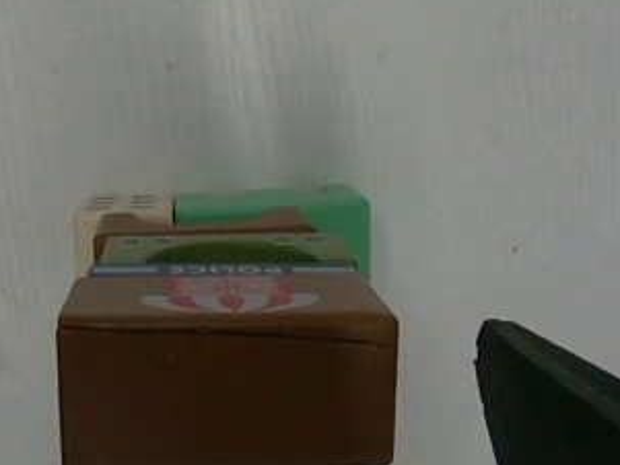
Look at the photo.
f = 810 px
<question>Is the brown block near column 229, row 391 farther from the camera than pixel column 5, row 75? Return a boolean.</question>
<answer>false</answer>
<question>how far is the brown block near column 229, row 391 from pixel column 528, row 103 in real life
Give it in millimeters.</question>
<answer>About 180 millimeters apart.</answer>
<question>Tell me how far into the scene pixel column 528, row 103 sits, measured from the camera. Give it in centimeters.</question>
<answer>Roughly 27.7 centimeters from the viewpoint.</answer>
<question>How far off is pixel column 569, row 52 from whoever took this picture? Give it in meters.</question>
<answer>About 0.276 meters.</answer>
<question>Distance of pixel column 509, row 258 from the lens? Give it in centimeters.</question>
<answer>Close to 28.9 centimeters.</answer>
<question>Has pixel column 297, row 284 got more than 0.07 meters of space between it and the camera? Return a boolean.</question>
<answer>true</answer>
